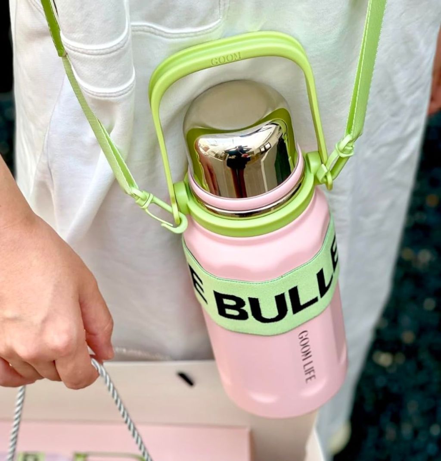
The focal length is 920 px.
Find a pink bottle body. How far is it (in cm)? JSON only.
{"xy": [287, 354], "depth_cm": 62.3}
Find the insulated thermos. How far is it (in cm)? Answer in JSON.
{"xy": [264, 262], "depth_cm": 57.4}
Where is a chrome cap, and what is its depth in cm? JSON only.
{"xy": [240, 139], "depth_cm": 54.5}
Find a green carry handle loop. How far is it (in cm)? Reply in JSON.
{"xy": [227, 56], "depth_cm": 53.8}
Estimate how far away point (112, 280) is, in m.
0.69
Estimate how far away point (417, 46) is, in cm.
61.3
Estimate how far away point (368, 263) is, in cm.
79.8
